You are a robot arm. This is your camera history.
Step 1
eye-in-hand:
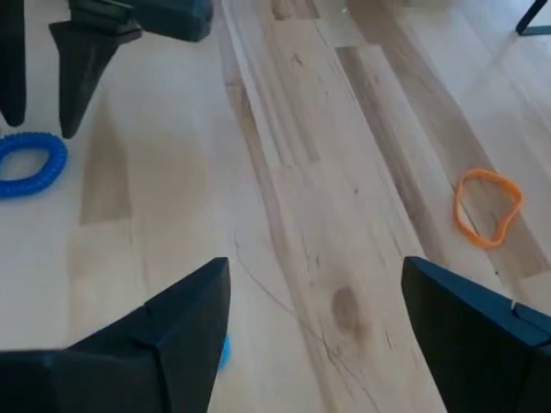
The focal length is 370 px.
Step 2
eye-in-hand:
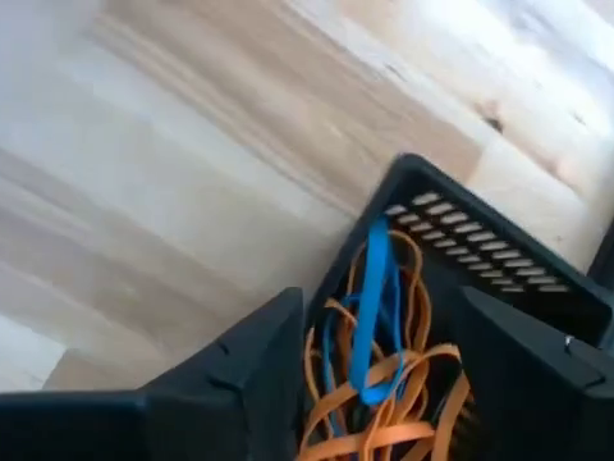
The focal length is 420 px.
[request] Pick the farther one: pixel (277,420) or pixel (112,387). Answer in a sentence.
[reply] My answer is pixel (112,387).
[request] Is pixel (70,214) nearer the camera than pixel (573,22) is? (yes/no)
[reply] yes
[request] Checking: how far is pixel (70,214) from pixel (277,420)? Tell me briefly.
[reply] approx 133 millimetres
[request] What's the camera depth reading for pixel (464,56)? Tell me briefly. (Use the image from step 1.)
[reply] Looks like 343 millimetres.
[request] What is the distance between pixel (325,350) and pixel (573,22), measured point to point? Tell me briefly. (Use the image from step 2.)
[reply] About 215 millimetres apart.
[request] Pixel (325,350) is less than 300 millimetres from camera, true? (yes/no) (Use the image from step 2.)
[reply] yes
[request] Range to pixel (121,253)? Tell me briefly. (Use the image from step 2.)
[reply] Depth: 174 millimetres.
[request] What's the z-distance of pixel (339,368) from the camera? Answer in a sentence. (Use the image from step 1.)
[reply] Its depth is about 211 millimetres.
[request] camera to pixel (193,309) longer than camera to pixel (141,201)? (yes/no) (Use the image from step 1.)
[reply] no
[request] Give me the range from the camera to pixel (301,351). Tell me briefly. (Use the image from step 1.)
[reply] 213 millimetres.
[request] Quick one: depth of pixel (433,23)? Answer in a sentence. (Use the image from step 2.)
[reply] Pixel (433,23) sits about 195 millimetres away.
